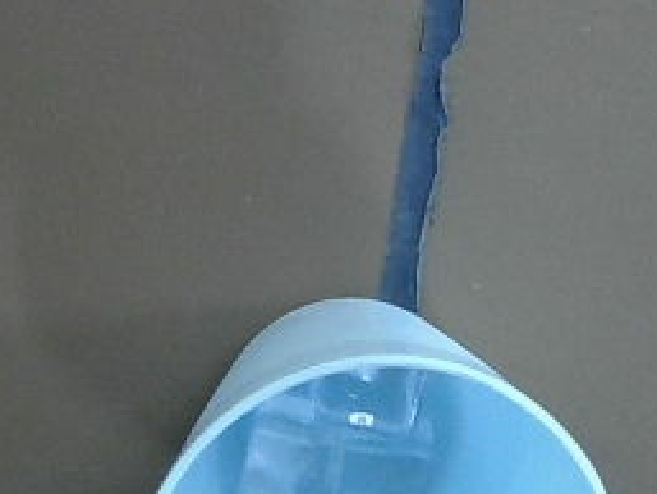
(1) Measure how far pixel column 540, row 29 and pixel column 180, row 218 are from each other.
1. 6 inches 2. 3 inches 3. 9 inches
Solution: 2
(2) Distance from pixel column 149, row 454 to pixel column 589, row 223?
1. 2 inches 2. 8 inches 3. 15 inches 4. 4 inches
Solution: 4
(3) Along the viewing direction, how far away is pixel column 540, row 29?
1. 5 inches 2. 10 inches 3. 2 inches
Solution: 2
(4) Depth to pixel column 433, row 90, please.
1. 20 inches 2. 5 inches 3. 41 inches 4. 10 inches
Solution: 4
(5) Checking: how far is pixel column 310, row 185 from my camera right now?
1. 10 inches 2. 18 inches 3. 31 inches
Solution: 1
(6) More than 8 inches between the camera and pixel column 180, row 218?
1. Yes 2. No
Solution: 1
